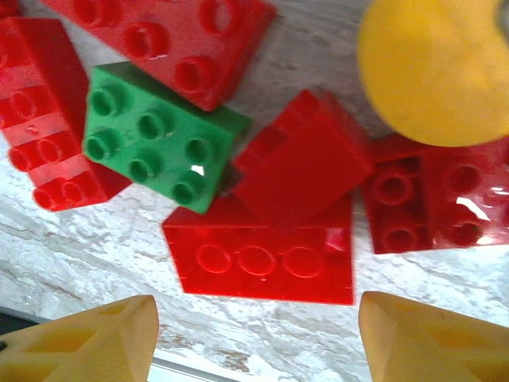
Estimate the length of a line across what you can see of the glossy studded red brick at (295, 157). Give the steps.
True span: about 2.8 cm
Opposite edges: (266, 127), (336, 199)
Span in pixels = sqrt((336 - 266)^2 + (199 - 127)^2) = 100 px
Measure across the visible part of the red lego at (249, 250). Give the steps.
True span: about 6.3 cm
Opposite edges: (171, 251), (351, 250)
Span in pixels = sqrt((351 - 171)^2 + (251 - 250)^2) = 180 px
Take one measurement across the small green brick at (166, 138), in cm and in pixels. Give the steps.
True span: about 4.5 cm
Opposite edges: (87, 100), (224, 166)
Span in pixels = sqrt((224 - 87)^2 + (166 - 100)^2) = 152 px
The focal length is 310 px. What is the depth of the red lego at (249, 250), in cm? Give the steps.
Depth = focal length * true span / span in pixels = 310 * 6.3 / 180 = 10.8 cm
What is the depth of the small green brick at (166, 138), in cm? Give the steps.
Depth = focal length * true span / span in pixels = 310 * 4.5 / 152 = 9.2 cm
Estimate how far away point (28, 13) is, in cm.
11.0
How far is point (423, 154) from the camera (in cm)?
7.8
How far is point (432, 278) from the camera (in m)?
0.115
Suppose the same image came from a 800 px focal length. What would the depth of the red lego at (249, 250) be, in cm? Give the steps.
Depth = focal length * true span / span in pixels = 800 * 6.3 / 180 = 28.0 cm
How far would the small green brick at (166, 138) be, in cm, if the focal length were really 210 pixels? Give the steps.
Depth = focal length * true span / span in pixels = 210 * 4.5 / 152 = 6.2 cm
